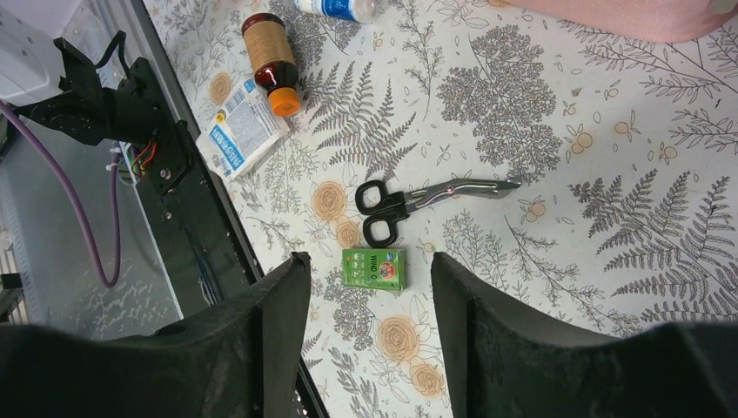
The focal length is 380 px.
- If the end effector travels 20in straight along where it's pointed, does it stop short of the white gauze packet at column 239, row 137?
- nope
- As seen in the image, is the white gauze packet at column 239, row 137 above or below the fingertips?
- The white gauze packet at column 239, row 137 appears above the fingertips in the image.
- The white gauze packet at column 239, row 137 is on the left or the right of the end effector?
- For the white gauze packet at column 239, row 137, it's left.
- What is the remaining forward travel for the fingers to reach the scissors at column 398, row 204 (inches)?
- Approx. 5.6in.
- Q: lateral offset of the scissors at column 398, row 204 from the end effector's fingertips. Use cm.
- 2.4cm right to line up with the scissors at column 398, row 204.
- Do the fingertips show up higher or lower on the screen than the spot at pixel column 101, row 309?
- In the image, the fingertips appear higher than the spot at pixel column 101, row 309.
